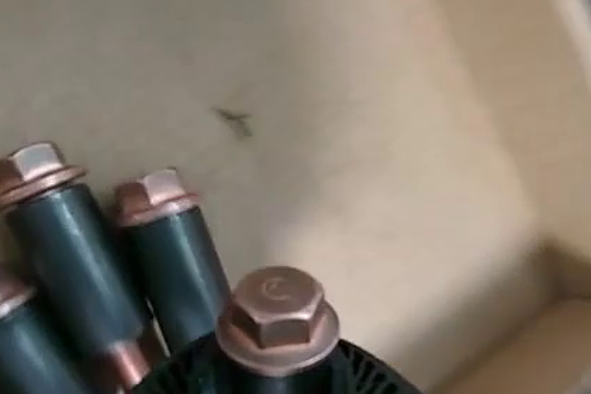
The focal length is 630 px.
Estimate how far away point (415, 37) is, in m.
0.183
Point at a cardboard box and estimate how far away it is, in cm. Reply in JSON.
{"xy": [446, 156], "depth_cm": 18.9}
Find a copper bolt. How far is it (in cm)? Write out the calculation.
Position in the image: (34, 170)
Edges: (23, 146), (42, 193)
Apparent span = √((42 − 23)² + (193 − 146)²) = 51 px
Actual span ≈ 1.2 cm
Depth = focal length × actual span / apparent span = 630 × 1.2 / 51 = 14.8 cm
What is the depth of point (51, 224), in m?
0.146
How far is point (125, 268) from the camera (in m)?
0.157
